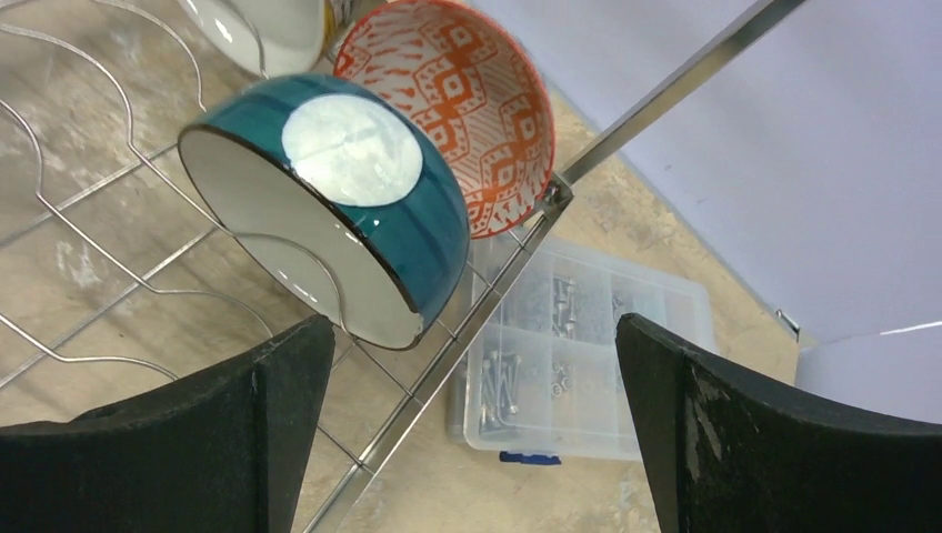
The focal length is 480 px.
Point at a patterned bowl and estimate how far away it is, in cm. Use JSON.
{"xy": [319, 172], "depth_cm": 13.6}
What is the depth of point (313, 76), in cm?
15.8
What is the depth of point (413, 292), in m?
0.155
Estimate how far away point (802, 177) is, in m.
0.417
